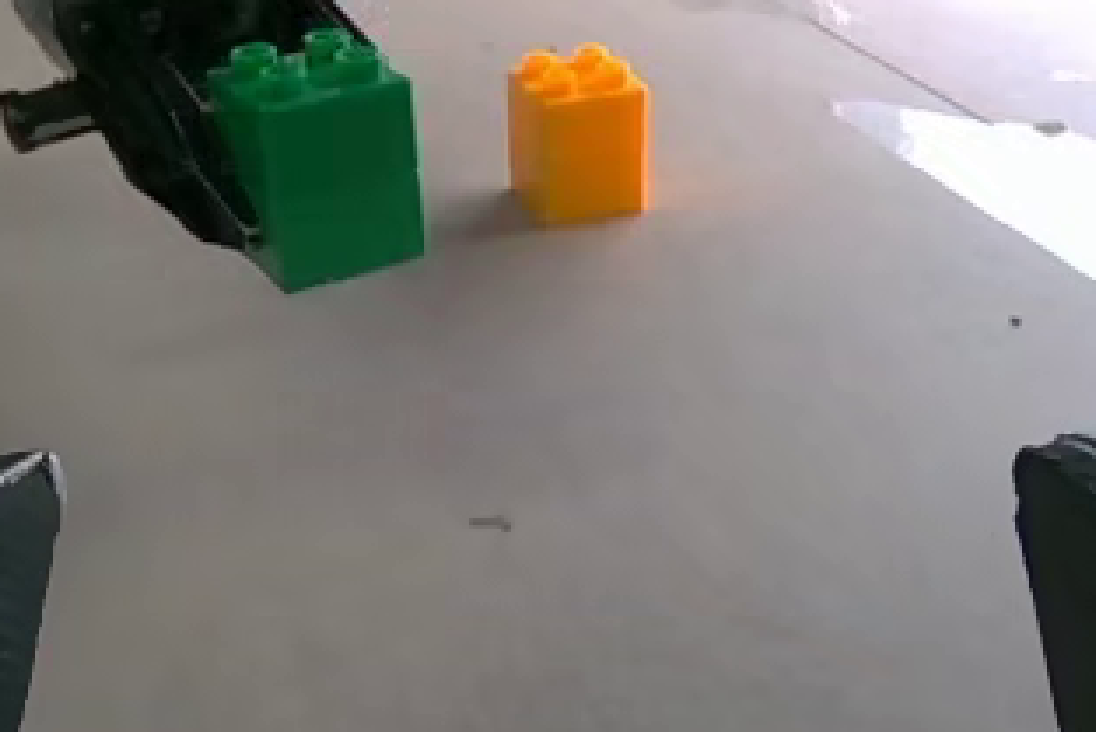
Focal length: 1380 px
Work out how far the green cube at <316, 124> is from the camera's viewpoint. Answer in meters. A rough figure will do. 0.25
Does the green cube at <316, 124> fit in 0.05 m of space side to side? yes
